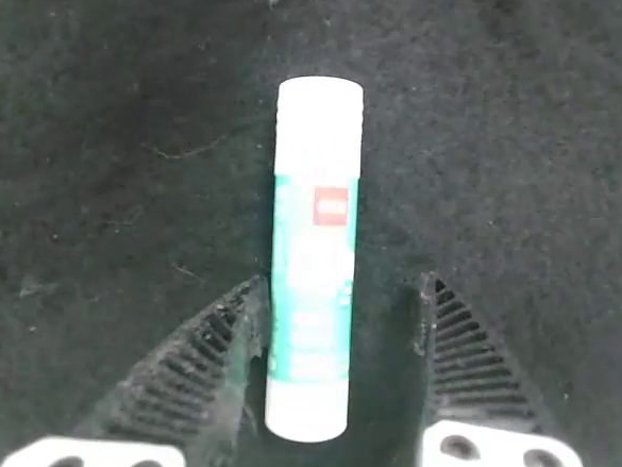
Operator: Quick sanity check: the point at [333, 164] more than 9 inches out from the camera? Reply YES or NO.
Robot: NO.
Operator: Is the point at [616, 333] at a shallower depth than the point at [251, 305]? Reply YES or NO.
Robot: NO.
Operator: Compared with the point at [492, 94], is the point at [476, 415] farther from the camera? Reply YES or NO.
Robot: NO.
Operator: Depth estimate for the point at [364, 390], please.
Robot: 5.6 inches.
Operator: what is distance of the point at [581, 383] to the camera
Robot: 5.7 inches.
